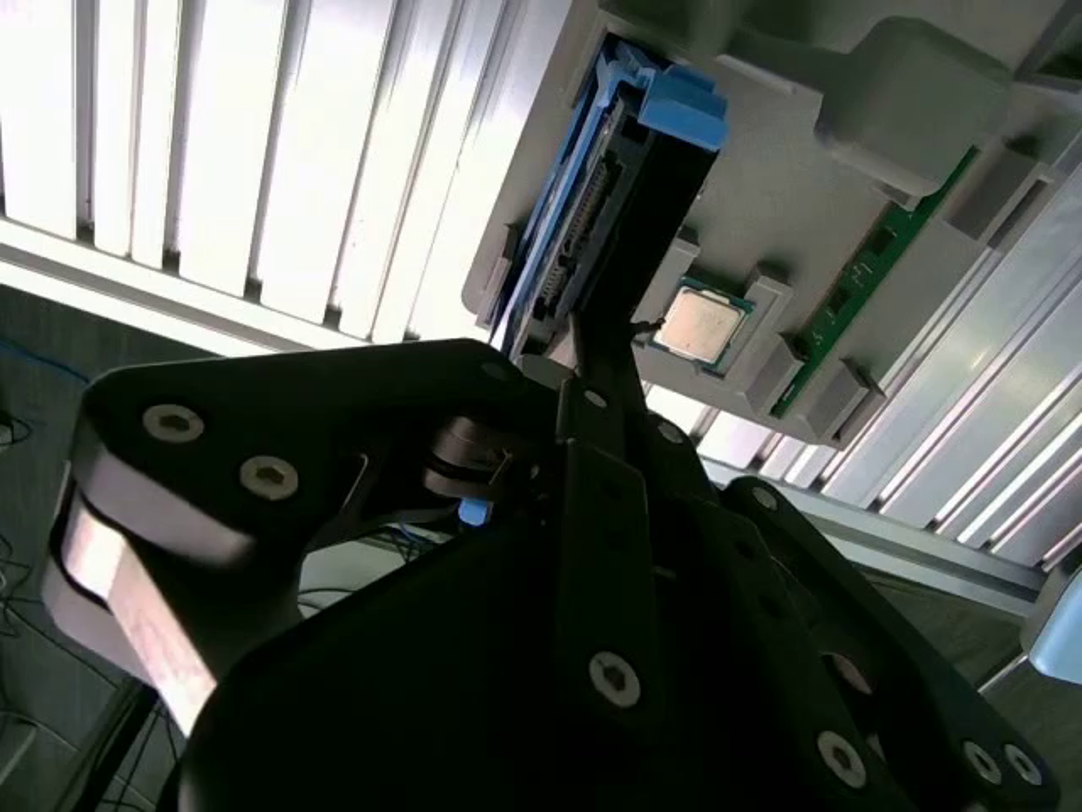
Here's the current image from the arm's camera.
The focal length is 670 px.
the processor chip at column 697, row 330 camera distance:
30.4 cm.
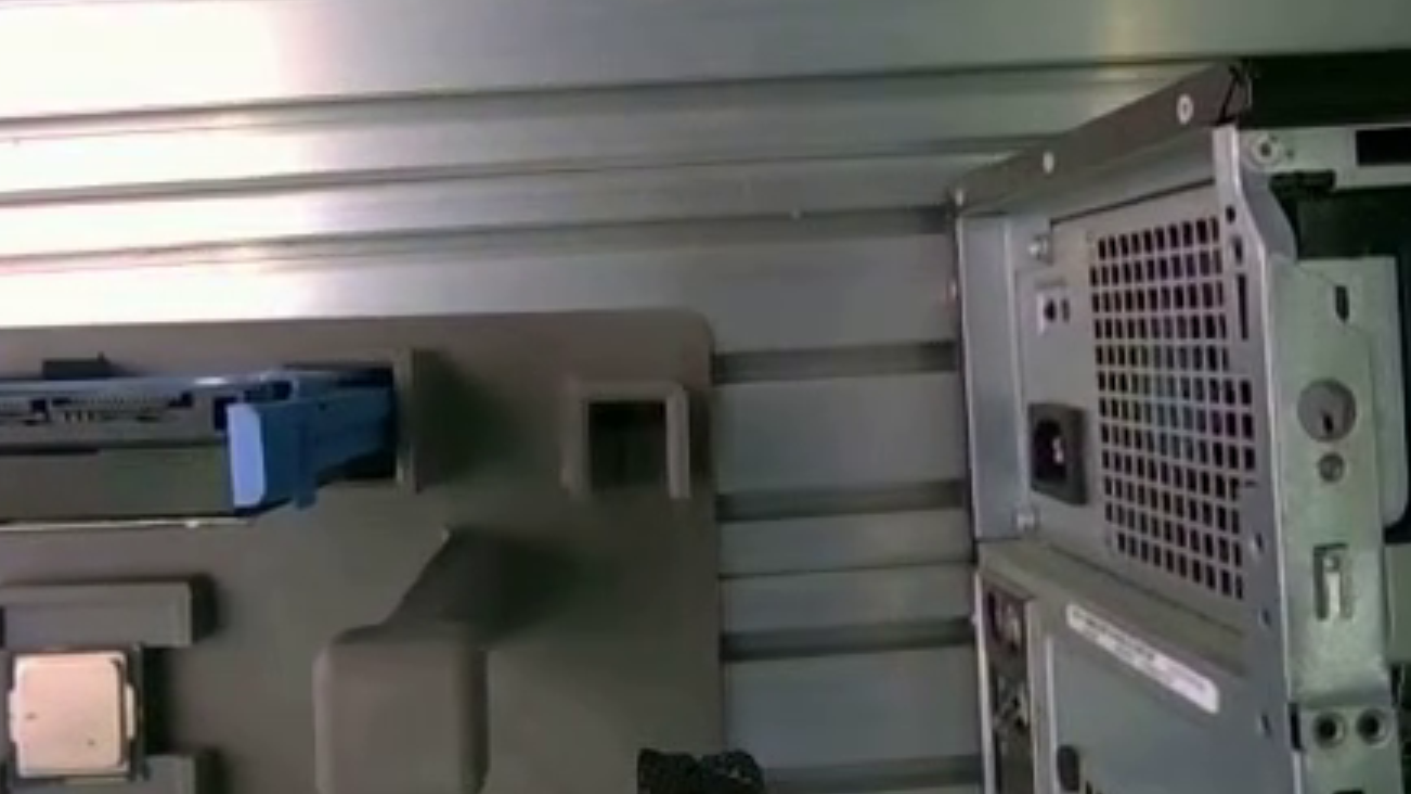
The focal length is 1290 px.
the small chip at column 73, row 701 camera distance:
34.2 cm.
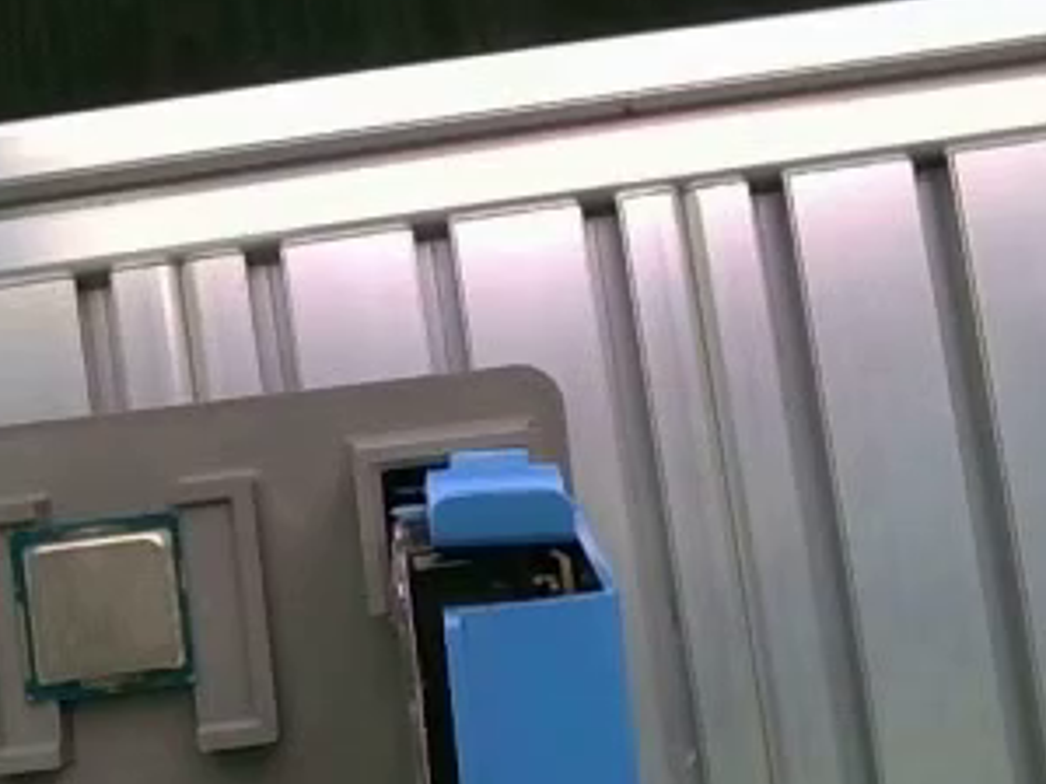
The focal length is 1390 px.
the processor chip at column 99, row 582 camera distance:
29.5 cm.
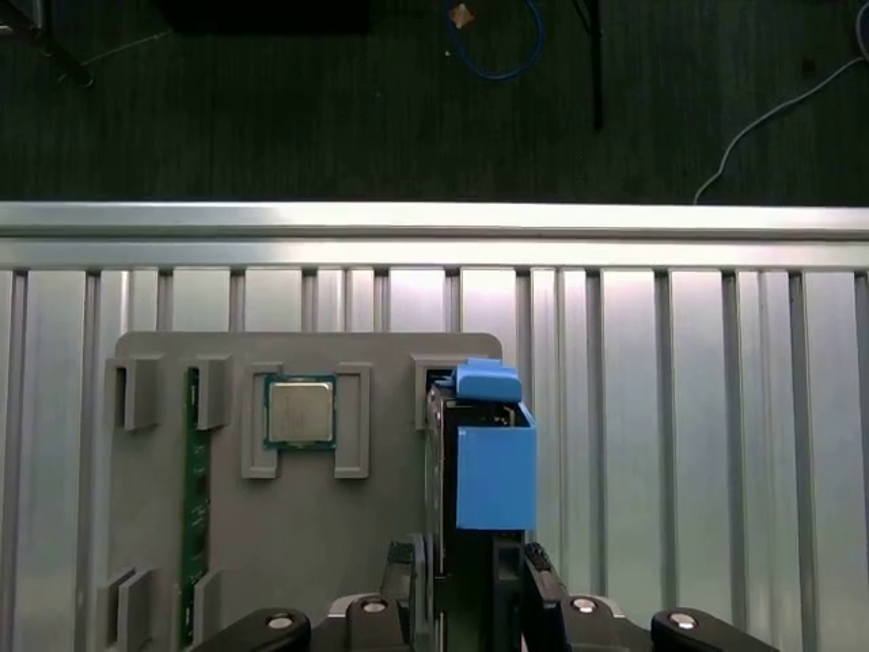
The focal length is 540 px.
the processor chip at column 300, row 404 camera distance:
27.2 cm.
